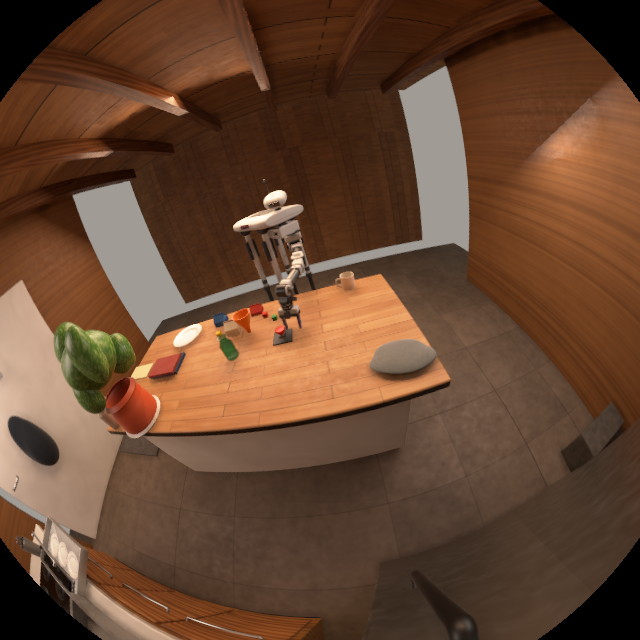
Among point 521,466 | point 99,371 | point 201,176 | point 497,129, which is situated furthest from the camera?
point 201,176

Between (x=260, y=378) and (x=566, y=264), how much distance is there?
7.841 ft

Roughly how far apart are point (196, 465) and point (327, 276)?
3220 millimetres

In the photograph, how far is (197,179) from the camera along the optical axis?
10.379 ft

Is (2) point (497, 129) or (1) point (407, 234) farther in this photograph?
(1) point (407, 234)

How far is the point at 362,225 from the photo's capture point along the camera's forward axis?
13.088 feet

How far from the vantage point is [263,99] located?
2.068 m

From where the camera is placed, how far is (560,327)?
50.32 inches

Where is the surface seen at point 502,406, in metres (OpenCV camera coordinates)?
(1.446, 0.685, 1.360)

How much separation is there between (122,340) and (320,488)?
4.943ft

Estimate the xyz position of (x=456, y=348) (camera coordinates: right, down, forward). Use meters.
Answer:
(1.313, 0.274, 1.969)

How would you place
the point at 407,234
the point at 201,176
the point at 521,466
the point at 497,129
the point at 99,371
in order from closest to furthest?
the point at 99,371, the point at 521,466, the point at 497,129, the point at 201,176, the point at 407,234

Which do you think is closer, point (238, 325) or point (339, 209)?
point (238, 325)

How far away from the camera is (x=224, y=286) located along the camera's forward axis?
4438 millimetres

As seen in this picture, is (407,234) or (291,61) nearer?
(291,61)

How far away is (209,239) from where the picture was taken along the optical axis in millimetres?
3843

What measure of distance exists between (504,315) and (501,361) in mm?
739

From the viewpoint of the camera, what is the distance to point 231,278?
14.292ft

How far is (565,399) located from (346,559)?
2095mm

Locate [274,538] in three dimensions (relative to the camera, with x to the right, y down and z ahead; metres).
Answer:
(-0.301, 1.447, 1.041)

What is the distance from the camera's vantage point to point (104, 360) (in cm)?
67.8

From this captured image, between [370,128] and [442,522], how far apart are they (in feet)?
16.117

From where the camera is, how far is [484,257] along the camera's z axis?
227.3 cm
